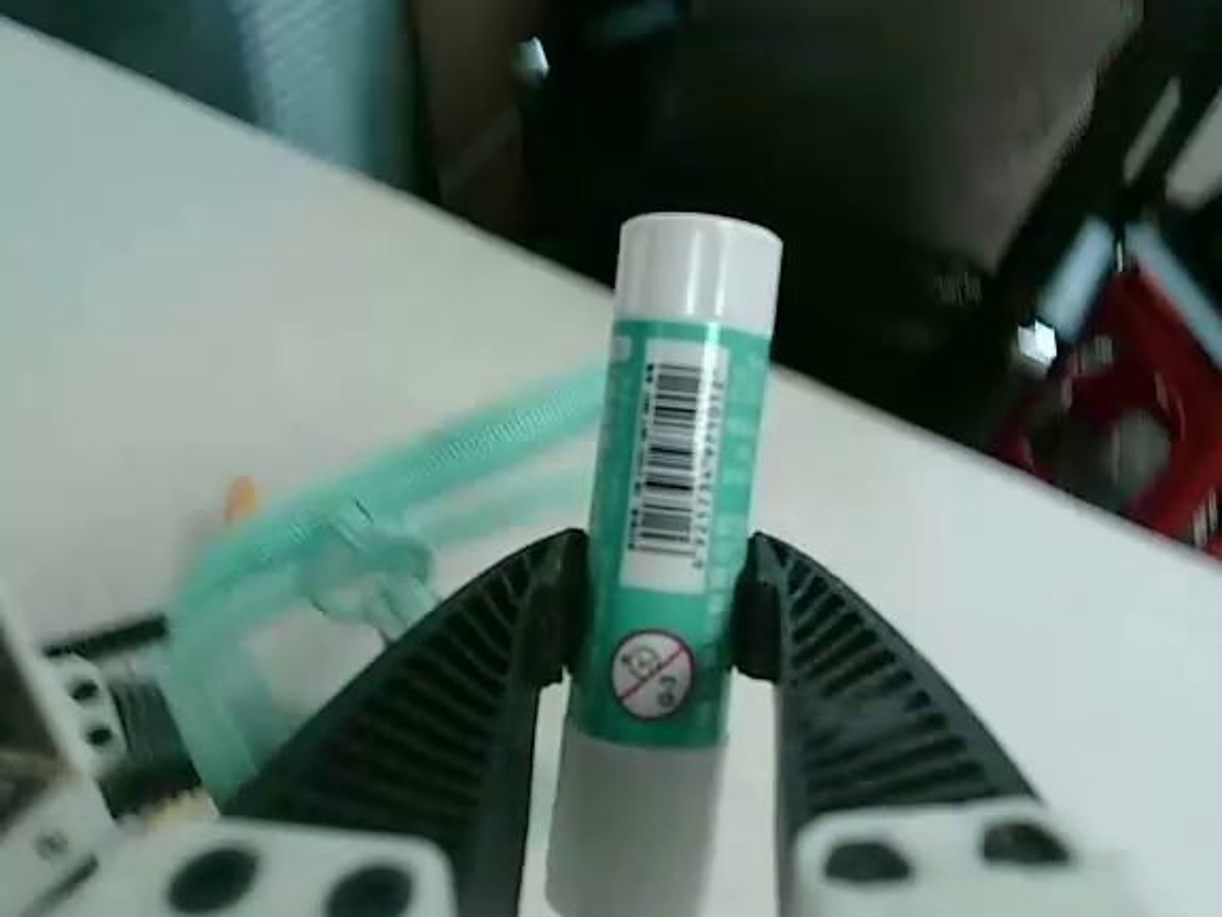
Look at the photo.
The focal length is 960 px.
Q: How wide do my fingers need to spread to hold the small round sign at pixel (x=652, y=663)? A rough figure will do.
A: 1 centimeter
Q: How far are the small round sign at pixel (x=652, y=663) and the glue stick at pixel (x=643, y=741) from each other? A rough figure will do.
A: 1 centimeter
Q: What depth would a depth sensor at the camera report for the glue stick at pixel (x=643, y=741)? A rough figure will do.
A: 13 centimeters
